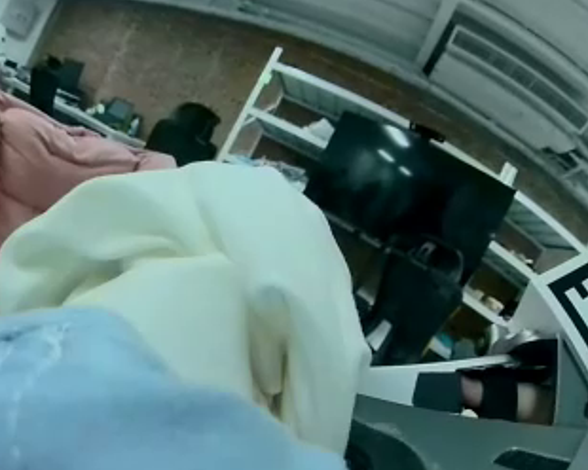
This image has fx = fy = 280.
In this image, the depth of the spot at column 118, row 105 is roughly 8.5 feet.
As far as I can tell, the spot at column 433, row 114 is 8.8 feet from the camera.
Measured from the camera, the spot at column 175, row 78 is 9.4 feet away.
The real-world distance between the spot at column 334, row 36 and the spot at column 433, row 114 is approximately 4.0 feet.
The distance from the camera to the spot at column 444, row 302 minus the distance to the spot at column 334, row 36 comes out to -4.1 feet.
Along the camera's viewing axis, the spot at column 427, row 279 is 4.9 feet out.
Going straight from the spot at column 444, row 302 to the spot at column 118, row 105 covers 11.0 feet.
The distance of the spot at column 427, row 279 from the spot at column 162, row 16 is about 13.2 feet.
